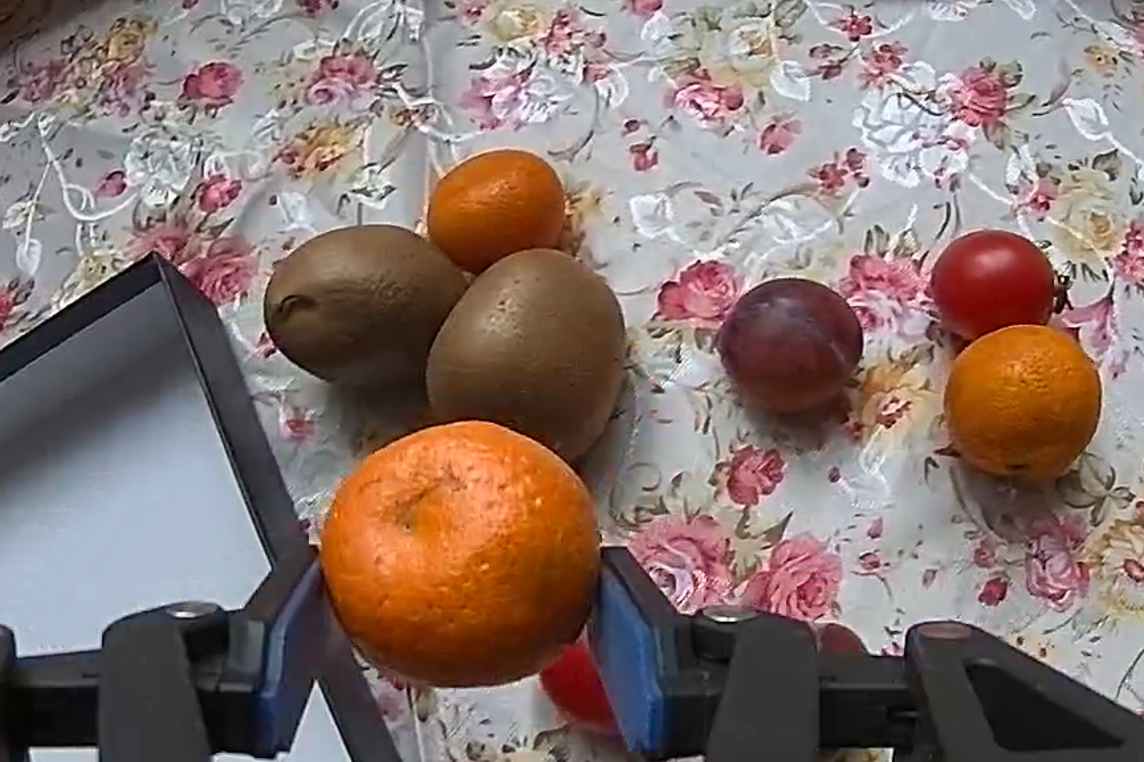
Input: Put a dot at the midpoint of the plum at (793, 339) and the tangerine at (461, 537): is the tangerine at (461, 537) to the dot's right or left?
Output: left
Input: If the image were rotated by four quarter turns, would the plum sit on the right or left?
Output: right
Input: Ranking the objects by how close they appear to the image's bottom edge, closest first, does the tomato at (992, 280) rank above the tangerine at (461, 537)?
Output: no
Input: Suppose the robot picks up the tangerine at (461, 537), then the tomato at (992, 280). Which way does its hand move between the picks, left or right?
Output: right
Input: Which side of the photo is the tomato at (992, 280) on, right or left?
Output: right
